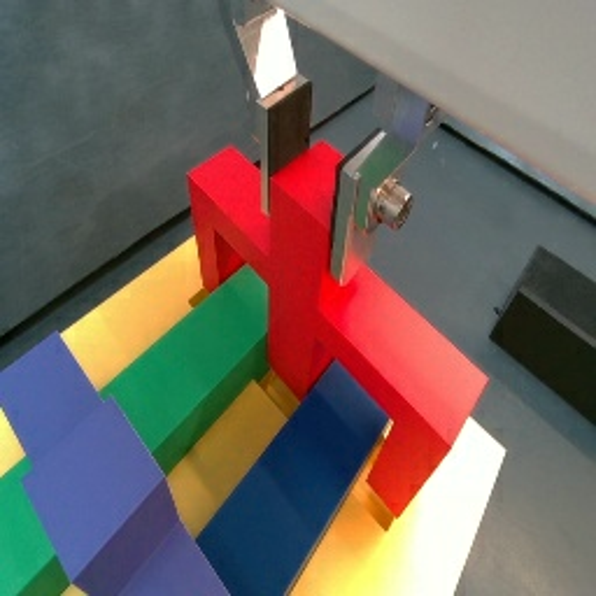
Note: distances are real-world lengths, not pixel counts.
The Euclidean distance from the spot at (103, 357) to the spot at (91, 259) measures 12 centimetres.
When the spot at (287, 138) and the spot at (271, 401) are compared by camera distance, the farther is the spot at (271, 401).
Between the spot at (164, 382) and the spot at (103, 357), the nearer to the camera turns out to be the spot at (164, 382).
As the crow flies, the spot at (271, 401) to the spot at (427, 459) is 10 centimetres.
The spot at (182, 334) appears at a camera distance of 20 centimetres.
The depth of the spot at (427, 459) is 14 centimetres.
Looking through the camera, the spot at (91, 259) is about 30 centimetres away.
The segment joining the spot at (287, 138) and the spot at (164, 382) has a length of 11 centimetres.
